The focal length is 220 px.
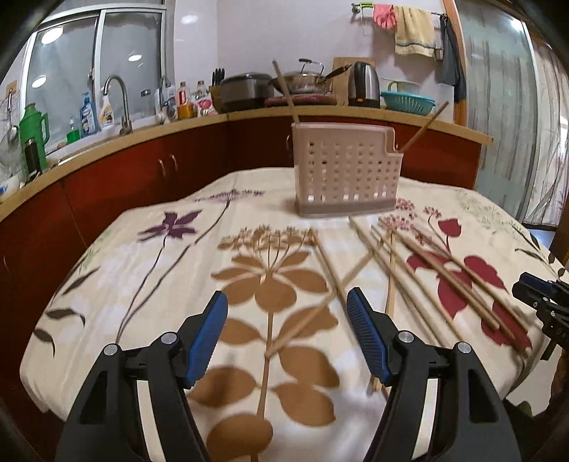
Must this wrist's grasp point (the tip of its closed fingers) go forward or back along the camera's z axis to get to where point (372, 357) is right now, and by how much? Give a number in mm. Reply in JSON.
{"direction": "back", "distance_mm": 57}

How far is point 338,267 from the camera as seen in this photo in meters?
0.251

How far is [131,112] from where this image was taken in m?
0.966

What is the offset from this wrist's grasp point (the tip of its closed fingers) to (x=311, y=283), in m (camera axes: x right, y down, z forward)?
(0.028, 0.013, 0.101)

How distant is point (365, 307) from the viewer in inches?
3.77

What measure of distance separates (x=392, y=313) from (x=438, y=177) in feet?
2.340

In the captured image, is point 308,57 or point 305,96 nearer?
point 305,96

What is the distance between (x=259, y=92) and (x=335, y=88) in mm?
455

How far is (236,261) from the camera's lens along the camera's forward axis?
26.8 centimetres

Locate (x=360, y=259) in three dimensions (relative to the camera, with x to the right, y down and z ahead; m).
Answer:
(0.093, 0.025, 0.260)

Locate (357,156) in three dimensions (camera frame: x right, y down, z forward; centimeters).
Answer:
(10.8, -12.4, 30.0)

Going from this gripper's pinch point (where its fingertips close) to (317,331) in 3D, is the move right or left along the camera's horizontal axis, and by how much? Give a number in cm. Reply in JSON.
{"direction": "right", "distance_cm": 2.8}

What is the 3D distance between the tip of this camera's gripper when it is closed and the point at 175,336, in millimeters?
73

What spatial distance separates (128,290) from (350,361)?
0.871ft

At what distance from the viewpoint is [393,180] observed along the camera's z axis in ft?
1.107

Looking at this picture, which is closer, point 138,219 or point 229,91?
point 138,219

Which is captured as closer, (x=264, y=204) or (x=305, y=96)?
(x=264, y=204)

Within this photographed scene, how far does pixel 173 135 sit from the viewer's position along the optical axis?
0.688 meters

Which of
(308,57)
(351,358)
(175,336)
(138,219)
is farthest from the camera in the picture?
(308,57)

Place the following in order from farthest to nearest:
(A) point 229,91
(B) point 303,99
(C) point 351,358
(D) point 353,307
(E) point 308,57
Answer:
(E) point 308,57, (A) point 229,91, (B) point 303,99, (C) point 351,358, (D) point 353,307

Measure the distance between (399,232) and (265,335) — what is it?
24.7 centimetres

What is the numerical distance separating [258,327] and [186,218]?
0.277m

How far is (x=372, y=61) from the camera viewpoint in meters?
0.874

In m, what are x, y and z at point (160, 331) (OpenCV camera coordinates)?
(-0.124, 0.091, 0.176)

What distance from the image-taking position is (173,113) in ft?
3.349

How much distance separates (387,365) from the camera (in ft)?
0.201

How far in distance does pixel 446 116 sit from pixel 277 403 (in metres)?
1.230
